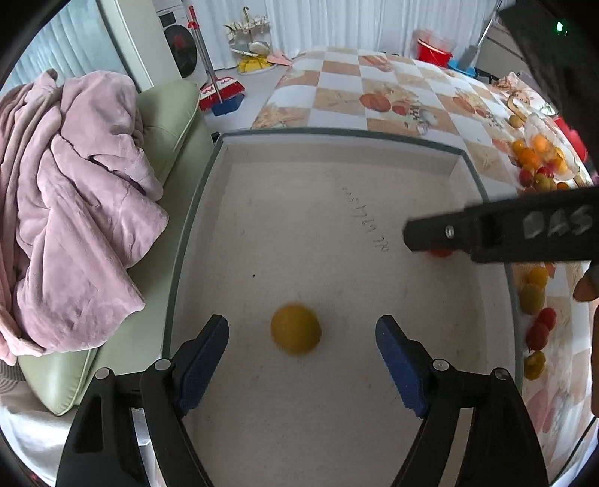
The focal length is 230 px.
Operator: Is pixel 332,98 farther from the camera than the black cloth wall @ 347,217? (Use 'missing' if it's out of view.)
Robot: missing
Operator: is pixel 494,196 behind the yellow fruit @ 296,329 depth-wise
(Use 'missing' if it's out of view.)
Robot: Yes.
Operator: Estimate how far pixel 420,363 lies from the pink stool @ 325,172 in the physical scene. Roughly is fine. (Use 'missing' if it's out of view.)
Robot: missing
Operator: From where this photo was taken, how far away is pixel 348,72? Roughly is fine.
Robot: The distance between the lens and pixel 348,72 is 28 cm.
